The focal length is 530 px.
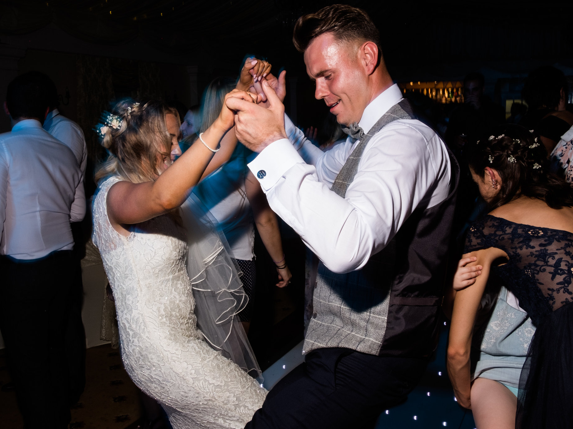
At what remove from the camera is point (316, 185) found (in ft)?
3.43

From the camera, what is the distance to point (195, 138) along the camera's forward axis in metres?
2.92

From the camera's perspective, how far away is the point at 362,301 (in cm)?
131

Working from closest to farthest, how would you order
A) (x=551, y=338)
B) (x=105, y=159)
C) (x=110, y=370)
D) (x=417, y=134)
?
1. (x=417, y=134)
2. (x=551, y=338)
3. (x=105, y=159)
4. (x=110, y=370)

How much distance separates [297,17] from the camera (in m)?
5.34

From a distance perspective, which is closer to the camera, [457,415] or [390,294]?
[390,294]

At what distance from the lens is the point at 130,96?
7.65 meters

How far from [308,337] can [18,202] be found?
61.5 inches

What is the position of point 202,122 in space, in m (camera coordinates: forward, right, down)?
(2.53, -0.41, -0.45)

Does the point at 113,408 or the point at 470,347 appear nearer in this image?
the point at 470,347

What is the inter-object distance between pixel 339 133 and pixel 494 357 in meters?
2.30

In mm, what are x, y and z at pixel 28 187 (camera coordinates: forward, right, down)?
(2299, -1144, -120)

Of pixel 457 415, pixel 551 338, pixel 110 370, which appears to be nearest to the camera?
pixel 551 338

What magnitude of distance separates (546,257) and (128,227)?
1.25 metres

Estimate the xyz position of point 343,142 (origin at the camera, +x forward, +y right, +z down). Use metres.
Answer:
(2.19, 0.24, -0.30)

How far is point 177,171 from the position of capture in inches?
51.1

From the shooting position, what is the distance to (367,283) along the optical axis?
130 centimetres

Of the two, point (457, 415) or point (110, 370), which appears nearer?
point (457, 415)

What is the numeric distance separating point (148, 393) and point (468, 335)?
1002 millimetres

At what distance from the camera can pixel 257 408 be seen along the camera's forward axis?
5.16ft

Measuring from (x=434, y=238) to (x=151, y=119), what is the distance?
100cm

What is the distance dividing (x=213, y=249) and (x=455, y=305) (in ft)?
2.75

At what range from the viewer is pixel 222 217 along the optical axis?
8.35ft
